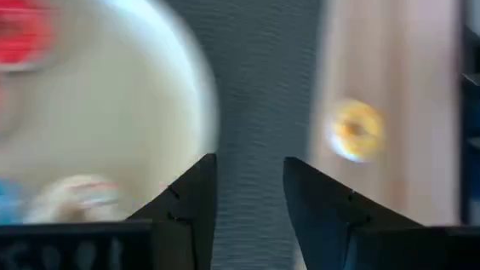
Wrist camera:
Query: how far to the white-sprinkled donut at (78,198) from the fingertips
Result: About 5.2 inches
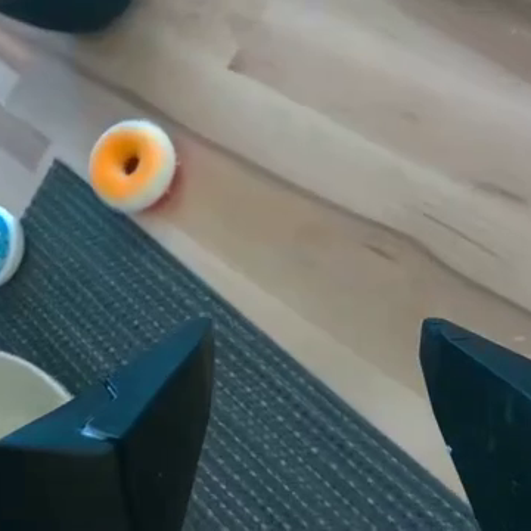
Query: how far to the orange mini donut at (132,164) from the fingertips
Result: About 7.3 inches
